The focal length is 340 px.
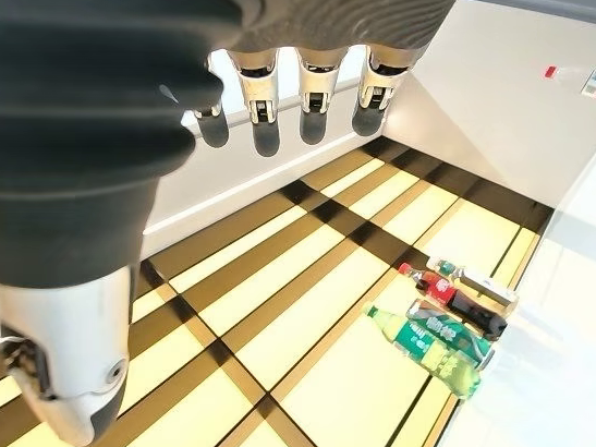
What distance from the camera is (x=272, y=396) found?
0.71 m

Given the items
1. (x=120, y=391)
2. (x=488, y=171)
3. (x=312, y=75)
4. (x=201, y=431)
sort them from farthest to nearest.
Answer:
(x=488, y=171) > (x=201, y=431) > (x=312, y=75) > (x=120, y=391)

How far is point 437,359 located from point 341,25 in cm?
72.2

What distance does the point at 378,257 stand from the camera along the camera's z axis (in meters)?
1.05

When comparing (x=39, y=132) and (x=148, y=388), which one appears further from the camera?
(x=148, y=388)

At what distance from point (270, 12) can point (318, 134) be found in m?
0.14

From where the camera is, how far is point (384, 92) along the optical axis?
5.88 inches

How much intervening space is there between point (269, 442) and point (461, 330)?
17.38 inches

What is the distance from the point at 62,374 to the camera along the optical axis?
0.181 ft

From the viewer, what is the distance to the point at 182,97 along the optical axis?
2.01 inches

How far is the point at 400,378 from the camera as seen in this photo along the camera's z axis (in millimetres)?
764

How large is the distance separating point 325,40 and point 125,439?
2.518ft

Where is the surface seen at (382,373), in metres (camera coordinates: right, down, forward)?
(0.183, 0.327, 0.770)

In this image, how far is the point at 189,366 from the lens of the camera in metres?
0.74

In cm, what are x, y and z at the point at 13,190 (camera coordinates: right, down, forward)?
(-3.5, -0.4, 4.0)

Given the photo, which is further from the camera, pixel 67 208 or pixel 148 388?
pixel 148 388

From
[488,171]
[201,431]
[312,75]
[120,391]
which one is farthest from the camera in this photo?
[488,171]

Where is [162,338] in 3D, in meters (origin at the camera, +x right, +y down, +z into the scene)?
(-0.317, 0.269, 0.780)

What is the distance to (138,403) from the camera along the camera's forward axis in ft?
2.19

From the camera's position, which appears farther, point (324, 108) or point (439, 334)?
point (439, 334)

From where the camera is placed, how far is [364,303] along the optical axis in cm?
91.1

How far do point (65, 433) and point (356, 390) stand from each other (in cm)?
75.8

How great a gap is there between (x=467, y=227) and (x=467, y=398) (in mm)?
681
